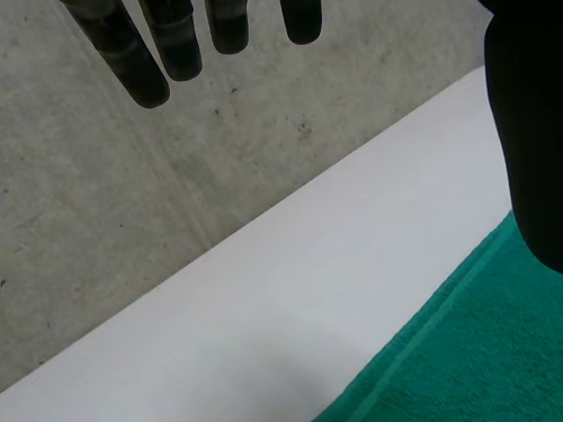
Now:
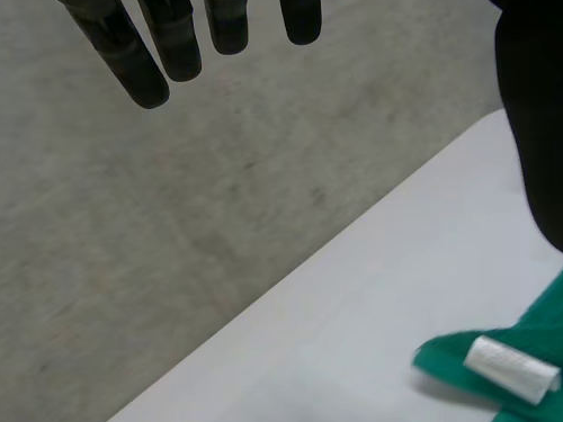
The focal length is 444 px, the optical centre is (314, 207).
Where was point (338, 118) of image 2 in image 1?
[329, 52]
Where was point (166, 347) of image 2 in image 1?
[138, 272]
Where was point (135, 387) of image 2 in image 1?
[104, 311]
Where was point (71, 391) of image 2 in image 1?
[33, 309]
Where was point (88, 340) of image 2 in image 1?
[54, 257]
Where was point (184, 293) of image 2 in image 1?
[159, 217]
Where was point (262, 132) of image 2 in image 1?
[250, 55]
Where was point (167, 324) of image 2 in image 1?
[140, 248]
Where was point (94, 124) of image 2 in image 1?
[67, 22]
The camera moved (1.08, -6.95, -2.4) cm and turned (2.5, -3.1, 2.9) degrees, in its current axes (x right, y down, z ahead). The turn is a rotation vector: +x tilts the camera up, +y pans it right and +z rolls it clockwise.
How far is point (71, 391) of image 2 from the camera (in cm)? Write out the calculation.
Match in image 1: (33, 309)
Lens distortion: small
With the camera's turn undone = (33, 309) rotated by (-2.5, 3.1, -2.9) degrees = (68, 339)
Shift in y = 339 − 391 = -52 px
Pixels from centre = 339 − 207 = 132 px
Depth = (focal length × move down − pixels from centre × move ahead) ÷ shift = (444 × (-6.95) − 132 × (-2.4)) ÷ (-52) = (-3085.8 − (-316.8)) ÷ (-52) = -2769 ÷ (-52) = 53.2 cm
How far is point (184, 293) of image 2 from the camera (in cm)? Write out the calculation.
Match in image 1: (159, 217)
Lens distortion: small
With the camera's turn undone = (159, 217) rotated by (-2.5, 3.1, -2.9) degrees = (186, 243)
Shift in y = 243 − 293 = -50 px
Pixels from centre = 243 − 207 = 36 px
Depth = (focal length × move down − pixels from centre × move ahead) ÷ shift = (444 × (-6.95) − 36 × (-2.4)) ÷ (-50) = (-3085.8 − (-86.4)) ÷ (-50) = -2999.4 ÷ (-50) = 60.0 cm
